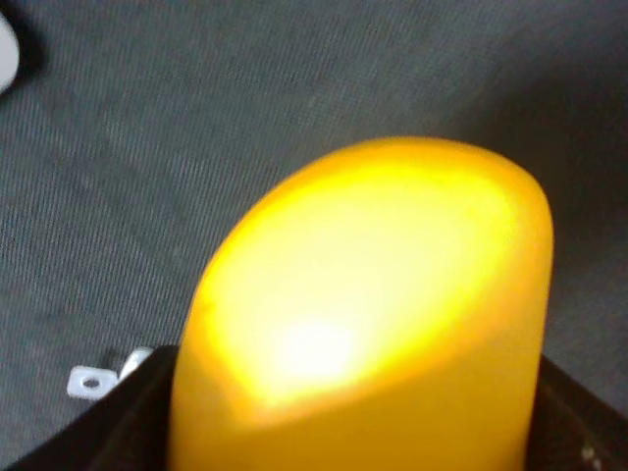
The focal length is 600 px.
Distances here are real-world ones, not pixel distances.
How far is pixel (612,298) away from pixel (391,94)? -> 5.2 inches
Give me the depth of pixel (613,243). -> 9.9 inches
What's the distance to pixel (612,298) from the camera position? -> 10.3 inches
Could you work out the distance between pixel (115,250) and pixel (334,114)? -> 4.4 inches
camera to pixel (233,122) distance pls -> 9.4 inches
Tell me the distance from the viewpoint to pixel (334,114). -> 9.2 inches
